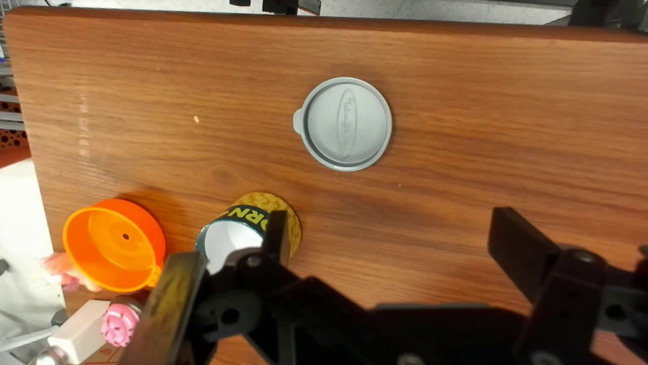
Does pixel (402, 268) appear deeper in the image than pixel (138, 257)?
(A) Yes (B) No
(B) No
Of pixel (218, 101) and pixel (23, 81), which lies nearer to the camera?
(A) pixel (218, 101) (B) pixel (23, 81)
(A) pixel (218, 101)
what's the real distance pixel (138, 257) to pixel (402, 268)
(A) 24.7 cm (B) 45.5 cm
(A) 24.7 cm
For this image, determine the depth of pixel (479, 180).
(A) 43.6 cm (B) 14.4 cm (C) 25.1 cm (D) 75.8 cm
(C) 25.1 cm
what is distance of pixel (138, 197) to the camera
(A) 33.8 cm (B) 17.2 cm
(A) 33.8 cm
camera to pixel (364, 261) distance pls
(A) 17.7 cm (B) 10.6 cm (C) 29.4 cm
(C) 29.4 cm
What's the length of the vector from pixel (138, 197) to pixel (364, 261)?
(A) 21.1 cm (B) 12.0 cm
(A) 21.1 cm
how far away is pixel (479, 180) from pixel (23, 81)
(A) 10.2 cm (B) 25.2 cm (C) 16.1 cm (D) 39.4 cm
(D) 39.4 cm
